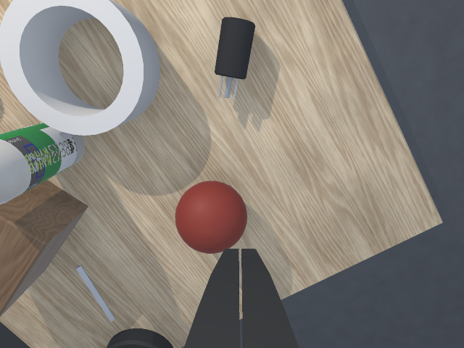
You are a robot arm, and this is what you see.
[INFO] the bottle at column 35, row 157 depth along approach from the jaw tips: 10 cm
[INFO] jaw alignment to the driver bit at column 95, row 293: Left 17 cm and down 18 cm
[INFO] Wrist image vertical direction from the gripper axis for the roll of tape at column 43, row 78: Up
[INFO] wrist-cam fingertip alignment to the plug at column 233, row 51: Left 0 cm and up 8 cm
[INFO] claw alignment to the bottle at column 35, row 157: Left 15 cm and up 1 cm
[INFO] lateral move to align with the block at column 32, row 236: Left 17 cm
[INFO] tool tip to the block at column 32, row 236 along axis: 10 cm
